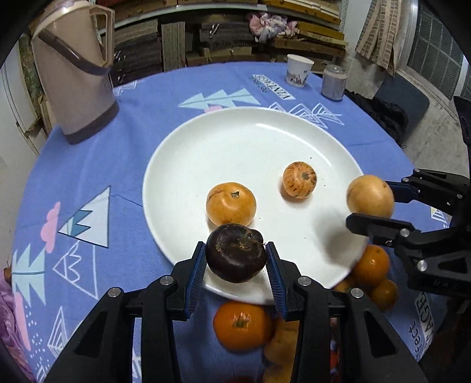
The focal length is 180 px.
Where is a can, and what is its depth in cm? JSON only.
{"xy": [333, 82], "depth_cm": 33.3}
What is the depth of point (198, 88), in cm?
36.3
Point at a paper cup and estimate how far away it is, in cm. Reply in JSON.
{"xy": [299, 71], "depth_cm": 35.8}
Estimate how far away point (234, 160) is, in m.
0.225
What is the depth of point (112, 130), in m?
0.278
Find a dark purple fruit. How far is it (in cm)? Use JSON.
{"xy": [235, 253], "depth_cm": 10.5}
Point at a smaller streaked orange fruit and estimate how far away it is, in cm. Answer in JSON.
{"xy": [299, 180], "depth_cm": 17.7}
